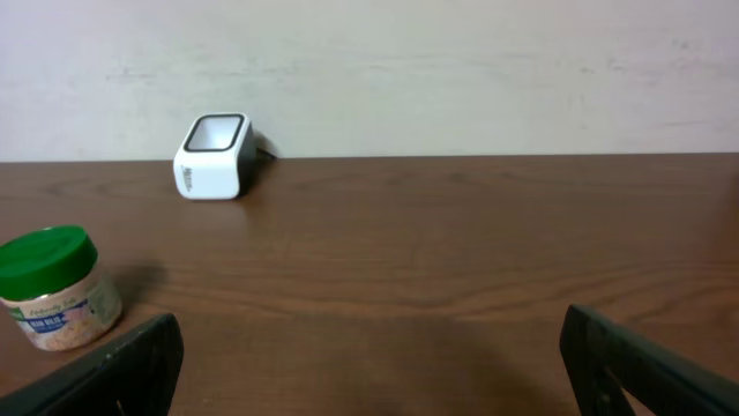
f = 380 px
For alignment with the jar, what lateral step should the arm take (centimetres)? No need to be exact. 23 centimetres to the left
